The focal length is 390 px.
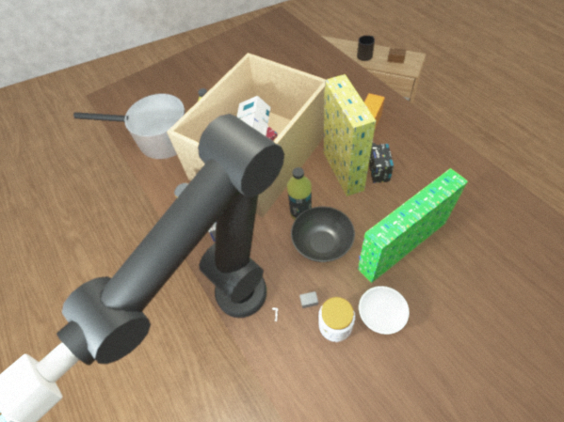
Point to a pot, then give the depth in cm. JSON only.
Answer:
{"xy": [148, 122], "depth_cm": 142.7}

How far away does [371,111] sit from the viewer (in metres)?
1.280

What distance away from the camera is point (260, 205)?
113.2cm

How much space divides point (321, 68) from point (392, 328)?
1.044 meters

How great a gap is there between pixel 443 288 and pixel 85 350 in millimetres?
843

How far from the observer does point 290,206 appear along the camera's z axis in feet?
3.708

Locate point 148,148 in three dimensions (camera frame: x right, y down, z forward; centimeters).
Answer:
(-44.8, -21.2, 130.8)

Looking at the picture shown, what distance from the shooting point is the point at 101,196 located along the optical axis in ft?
7.700

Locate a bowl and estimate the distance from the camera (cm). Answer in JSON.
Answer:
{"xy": [383, 309], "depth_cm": 100.1}

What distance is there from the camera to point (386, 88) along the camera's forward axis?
145.2 cm

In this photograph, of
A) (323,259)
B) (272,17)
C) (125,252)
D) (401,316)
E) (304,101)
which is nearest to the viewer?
(401,316)

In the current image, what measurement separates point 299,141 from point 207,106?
30.3 cm

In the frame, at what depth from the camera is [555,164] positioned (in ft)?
7.265

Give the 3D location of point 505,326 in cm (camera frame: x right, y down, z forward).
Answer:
(55.0, 28.5, 95.8)

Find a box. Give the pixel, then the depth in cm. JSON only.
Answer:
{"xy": [380, 164], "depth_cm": 116.4}

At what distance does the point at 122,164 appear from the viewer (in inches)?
97.38

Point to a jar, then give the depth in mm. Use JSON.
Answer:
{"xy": [336, 319], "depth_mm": 897}

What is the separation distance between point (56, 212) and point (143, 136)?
140.1cm

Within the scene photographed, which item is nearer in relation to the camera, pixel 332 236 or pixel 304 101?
pixel 332 236

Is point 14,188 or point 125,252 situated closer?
point 125,252

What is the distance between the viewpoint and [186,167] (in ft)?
4.024
